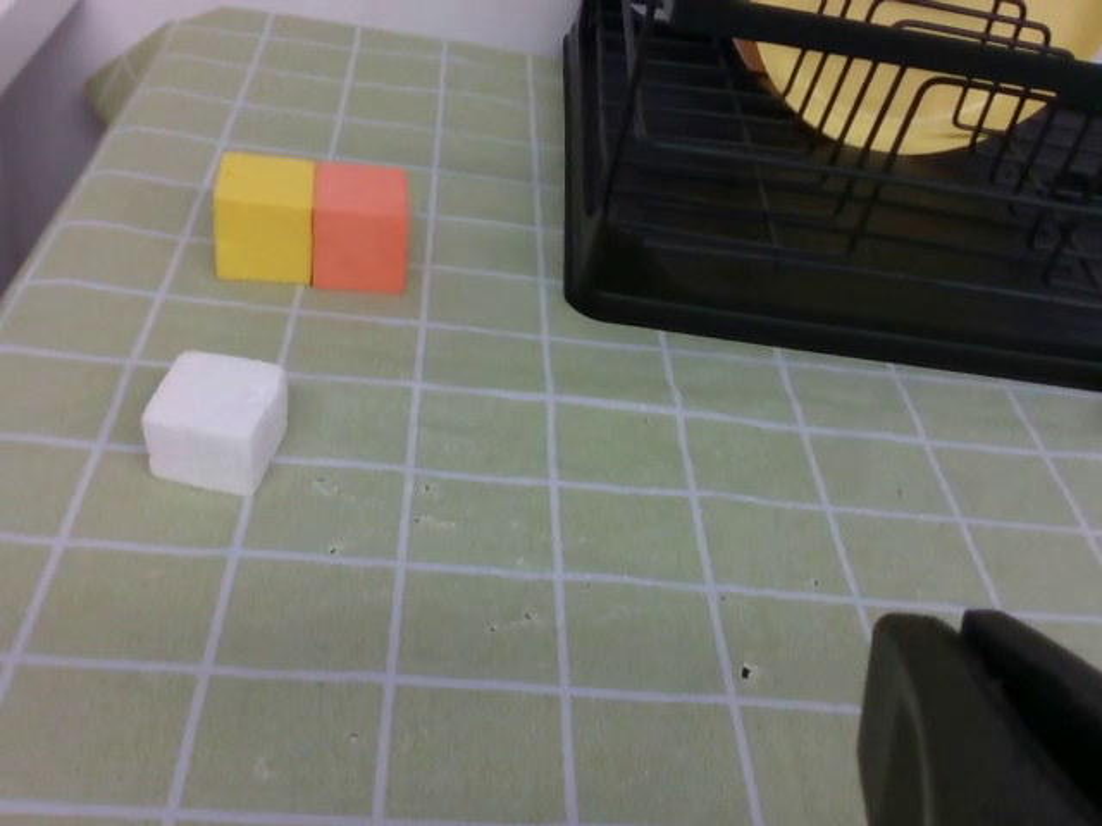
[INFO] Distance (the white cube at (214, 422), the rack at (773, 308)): 9 inches.
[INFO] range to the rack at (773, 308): 17 inches.
